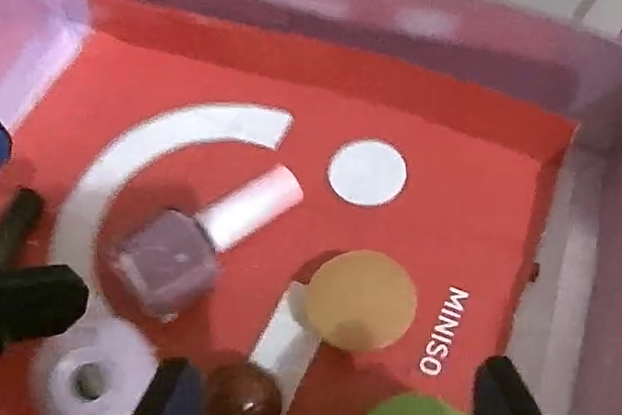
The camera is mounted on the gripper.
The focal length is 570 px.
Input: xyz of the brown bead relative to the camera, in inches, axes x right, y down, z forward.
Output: (-1.1, 2.1, 6.7)
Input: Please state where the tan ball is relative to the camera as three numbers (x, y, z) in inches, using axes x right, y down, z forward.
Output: (0.3, 1.0, 7.6)
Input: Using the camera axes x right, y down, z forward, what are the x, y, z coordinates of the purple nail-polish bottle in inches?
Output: (-2.3, 0.5, 7.9)
